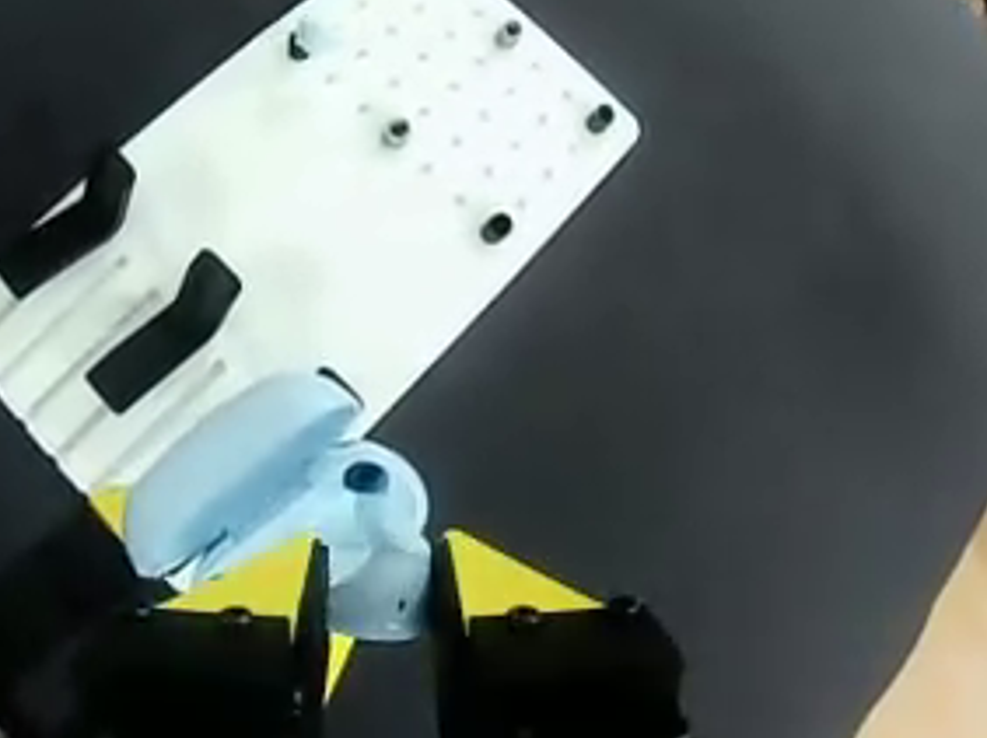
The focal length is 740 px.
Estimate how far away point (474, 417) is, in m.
0.305
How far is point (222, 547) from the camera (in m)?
0.126
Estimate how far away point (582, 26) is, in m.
0.363
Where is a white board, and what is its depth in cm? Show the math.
Pixel: (274, 169)
Opposite edges: (176, 104), (421, 373)
Span in pixels = √((421 − 176)² + (373 − 104)²) = 364 px
True span ≈ 15.8 cm
Distance = focal length × true span ÷ span in pixels = 740 × 15.8 ÷ 364 = 32.1 cm
